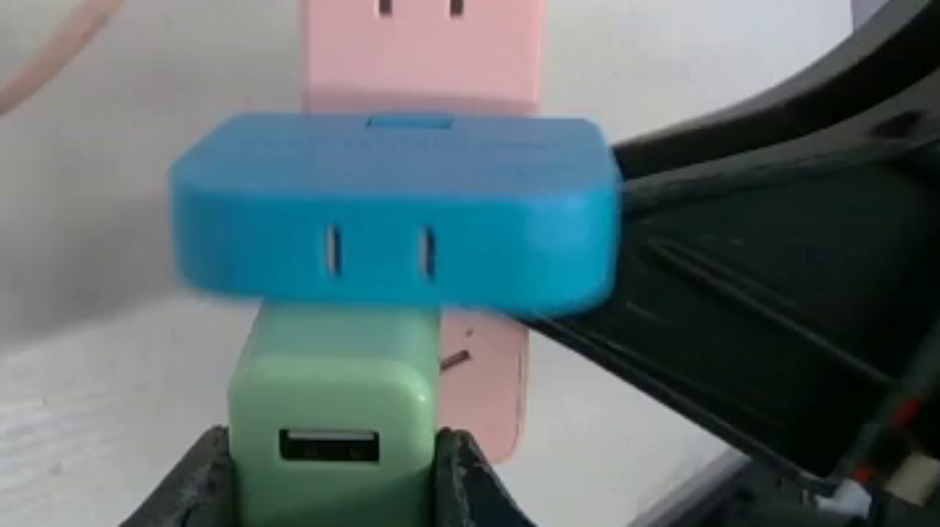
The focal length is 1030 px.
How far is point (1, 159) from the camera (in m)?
0.251
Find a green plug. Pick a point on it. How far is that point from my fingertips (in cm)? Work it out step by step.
Where the fingertips would meet: at (344, 444), depth ≈ 14.8 cm
Green plug: at (335, 383), depth ≈ 12.1 cm
Forward = object depth − fingertip depth = 12.1 − 14.8 = -2.7 cm
Right of the fingertips ≈ 0.0 cm
Down from the fingertips ≈ -1.2 cm
Total distance = √(forward² + right² + down²) = √((-2.7)² + 0.0² + (-1.2)²) = 3.0 cm
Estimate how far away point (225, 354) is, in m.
0.302
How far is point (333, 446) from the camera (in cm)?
12.3
